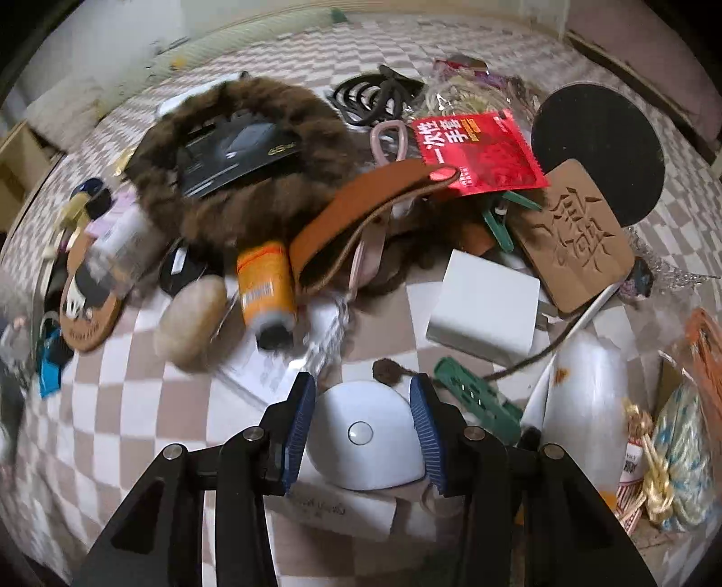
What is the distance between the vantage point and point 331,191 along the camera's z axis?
13.9cm

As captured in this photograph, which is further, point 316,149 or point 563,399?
point 316,149

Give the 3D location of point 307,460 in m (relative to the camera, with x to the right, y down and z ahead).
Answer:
(-0.024, 0.067, 0.110)

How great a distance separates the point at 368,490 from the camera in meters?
0.100

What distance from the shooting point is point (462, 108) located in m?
0.137

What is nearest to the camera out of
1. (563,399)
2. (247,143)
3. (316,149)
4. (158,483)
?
(158,483)

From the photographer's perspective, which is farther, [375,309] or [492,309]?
[375,309]

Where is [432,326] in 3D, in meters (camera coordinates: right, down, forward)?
(0.031, 0.007, 0.123)

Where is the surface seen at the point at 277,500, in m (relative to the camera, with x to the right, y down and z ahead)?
(-0.037, 0.082, 0.096)

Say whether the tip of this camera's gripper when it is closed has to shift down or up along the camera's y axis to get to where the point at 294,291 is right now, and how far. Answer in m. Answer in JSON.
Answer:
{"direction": "up", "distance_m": 0.046}

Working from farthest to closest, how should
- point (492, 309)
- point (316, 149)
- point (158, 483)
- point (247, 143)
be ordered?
1. point (247, 143)
2. point (316, 149)
3. point (492, 309)
4. point (158, 483)

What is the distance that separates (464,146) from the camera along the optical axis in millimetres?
123

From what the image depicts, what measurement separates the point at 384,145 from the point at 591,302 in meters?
0.160

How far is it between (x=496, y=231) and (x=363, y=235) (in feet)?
0.226

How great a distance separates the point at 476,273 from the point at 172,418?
18.4 cm

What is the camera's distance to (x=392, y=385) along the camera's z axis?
0.129m

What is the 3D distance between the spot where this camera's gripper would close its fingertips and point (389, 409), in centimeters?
2.4

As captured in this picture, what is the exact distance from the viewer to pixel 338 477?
0.325ft

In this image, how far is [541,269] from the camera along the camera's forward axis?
131 mm

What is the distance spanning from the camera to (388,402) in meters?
0.108

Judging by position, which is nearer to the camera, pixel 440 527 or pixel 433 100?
pixel 440 527

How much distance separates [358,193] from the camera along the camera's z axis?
0.427 feet

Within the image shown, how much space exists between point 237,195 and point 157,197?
0.193ft

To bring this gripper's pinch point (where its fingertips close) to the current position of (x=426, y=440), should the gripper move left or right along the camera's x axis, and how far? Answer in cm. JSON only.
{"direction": "right", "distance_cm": 2.0}

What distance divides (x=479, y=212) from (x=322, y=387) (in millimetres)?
122

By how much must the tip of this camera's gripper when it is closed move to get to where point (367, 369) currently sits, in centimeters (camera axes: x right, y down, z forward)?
(0.1, -0.8, 0.6)
